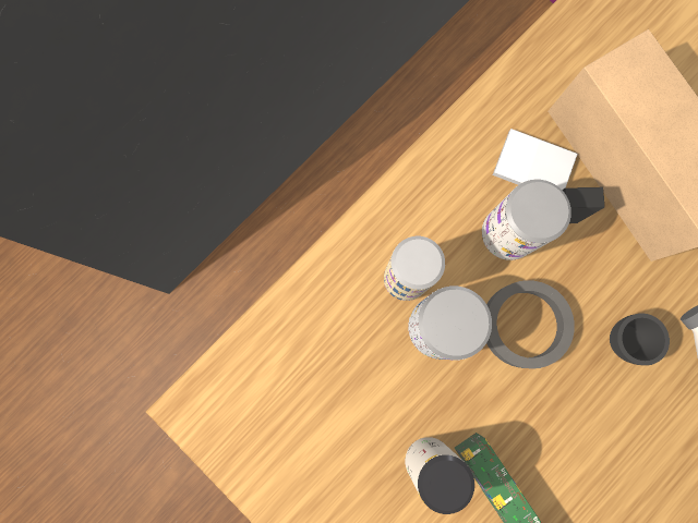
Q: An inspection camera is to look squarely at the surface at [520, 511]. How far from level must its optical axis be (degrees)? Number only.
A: 90
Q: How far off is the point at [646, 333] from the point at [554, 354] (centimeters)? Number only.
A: 11.4
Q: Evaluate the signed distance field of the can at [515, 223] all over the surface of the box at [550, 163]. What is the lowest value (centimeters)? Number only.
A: 2.8
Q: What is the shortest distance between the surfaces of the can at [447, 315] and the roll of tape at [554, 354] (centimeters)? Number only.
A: 1.2
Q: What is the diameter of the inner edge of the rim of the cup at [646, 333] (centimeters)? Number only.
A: 4.7
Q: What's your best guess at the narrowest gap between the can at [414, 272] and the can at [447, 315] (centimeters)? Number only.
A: 0.5
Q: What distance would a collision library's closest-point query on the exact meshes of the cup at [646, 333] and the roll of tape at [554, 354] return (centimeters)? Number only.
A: 4.2
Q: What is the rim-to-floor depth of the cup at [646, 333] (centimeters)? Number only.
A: 3.9
